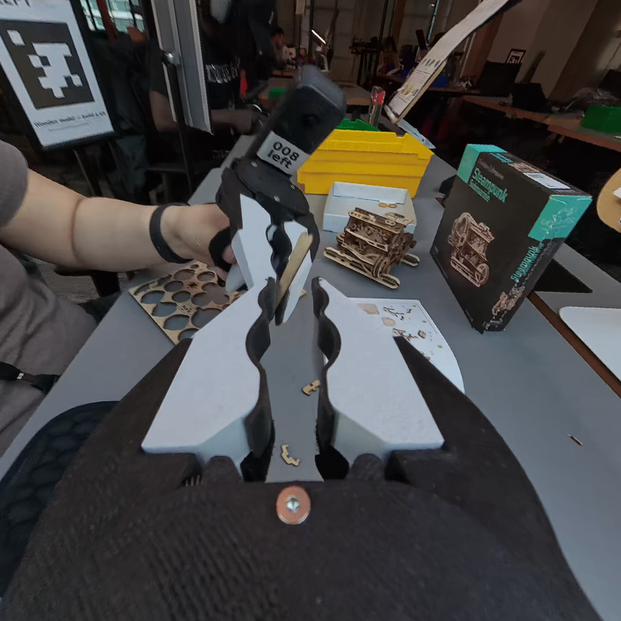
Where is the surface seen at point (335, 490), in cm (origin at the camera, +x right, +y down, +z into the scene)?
(0.4, 3.3, 5.3)

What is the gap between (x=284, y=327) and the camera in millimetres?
357

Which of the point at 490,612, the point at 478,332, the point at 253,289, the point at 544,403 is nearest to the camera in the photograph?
the point at 490,612

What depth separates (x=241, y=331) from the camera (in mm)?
96

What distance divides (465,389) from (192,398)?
12.21 inches

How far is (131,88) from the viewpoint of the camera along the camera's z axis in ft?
3.886

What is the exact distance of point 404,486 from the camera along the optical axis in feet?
0.178

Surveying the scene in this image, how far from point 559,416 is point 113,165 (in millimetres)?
1657

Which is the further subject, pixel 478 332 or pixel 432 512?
pixel 478 332

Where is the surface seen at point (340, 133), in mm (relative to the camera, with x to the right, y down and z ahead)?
(79, -476, 766)

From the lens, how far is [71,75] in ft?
2.180

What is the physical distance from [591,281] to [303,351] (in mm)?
488

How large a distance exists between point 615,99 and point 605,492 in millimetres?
2948

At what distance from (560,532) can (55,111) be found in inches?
44.09

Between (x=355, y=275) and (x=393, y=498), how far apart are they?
41.2 cm

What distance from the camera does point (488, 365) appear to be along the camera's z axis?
1.099 feet

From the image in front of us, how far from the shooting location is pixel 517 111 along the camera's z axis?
2.070 metres

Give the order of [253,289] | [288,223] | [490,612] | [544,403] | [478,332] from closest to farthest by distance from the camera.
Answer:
[490,612] → [253,289] → [288,223] → [544,403] → [478,332]

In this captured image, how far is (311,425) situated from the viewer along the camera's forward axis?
0.268m

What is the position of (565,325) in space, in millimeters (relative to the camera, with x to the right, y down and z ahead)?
(335, 19, 396)

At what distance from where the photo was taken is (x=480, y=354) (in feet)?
1.137

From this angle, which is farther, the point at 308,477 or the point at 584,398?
the point at 584,398

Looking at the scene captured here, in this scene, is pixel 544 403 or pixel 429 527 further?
pixel 544 403
